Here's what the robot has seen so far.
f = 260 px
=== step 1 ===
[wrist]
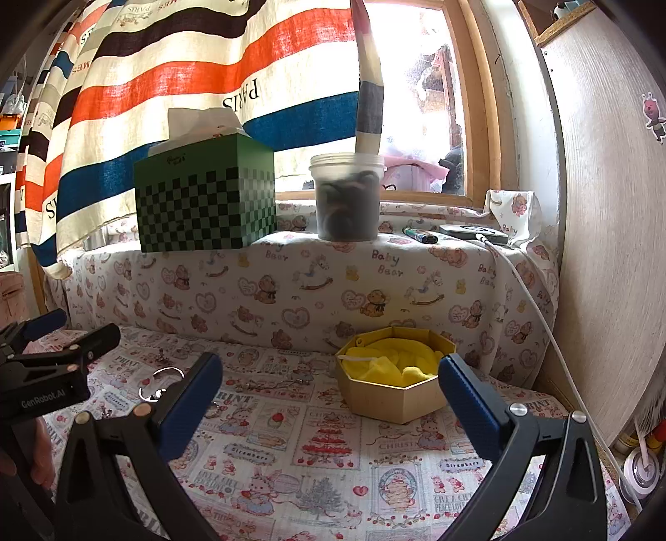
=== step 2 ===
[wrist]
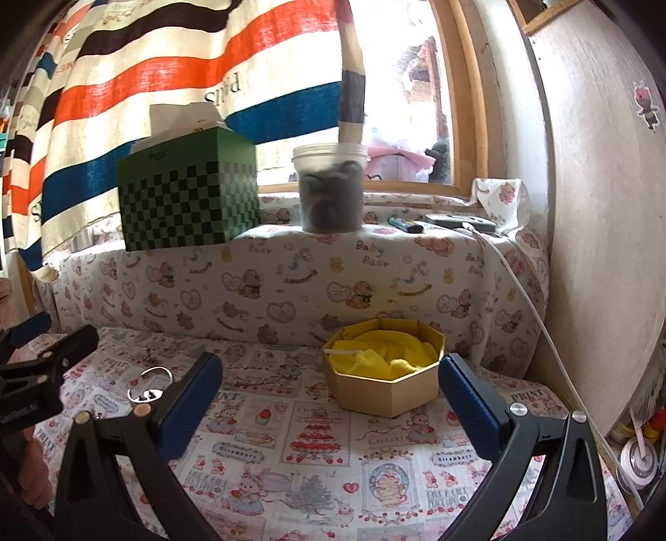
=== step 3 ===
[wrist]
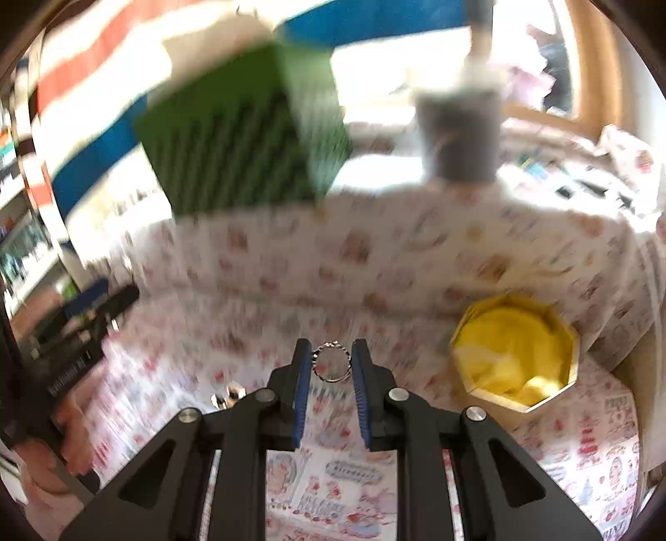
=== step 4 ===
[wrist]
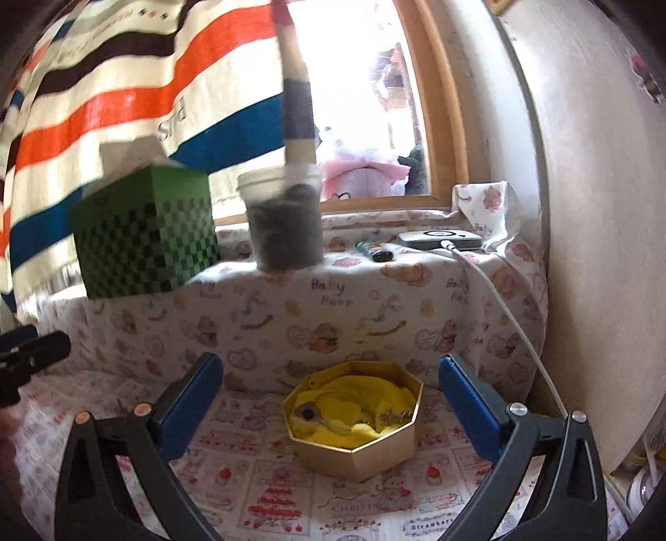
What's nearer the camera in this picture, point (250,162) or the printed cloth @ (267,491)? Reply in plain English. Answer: The printed cloth @ (267,491) is closer.
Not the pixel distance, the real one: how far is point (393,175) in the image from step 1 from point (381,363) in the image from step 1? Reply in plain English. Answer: I'd say 34.9 centimetres.
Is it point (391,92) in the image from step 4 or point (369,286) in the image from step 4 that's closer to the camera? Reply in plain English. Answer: The closer one is point (369,286) in the image from step 4.
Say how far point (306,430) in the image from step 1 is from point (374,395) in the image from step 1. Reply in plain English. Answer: Approximately 6.8 centimetres.
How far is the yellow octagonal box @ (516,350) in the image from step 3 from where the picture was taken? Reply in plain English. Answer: About 18.4 centimetres from the camera.
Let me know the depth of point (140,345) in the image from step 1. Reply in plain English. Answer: 30.0 centimetres.
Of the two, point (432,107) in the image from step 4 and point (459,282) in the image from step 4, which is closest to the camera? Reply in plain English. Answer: Point (459,282) in the image from step 4 is the nearer one.
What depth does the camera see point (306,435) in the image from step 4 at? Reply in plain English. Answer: Close to 17.7 centimetres.
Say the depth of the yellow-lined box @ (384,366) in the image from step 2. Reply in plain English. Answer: The camera is 21.1 centimetres from the yellow-lined box @ (384,366) in the image from step 2.
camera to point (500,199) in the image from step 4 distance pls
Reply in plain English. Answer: Point (500,199) in the image from step 4 sits about 24.1 centimetres away.
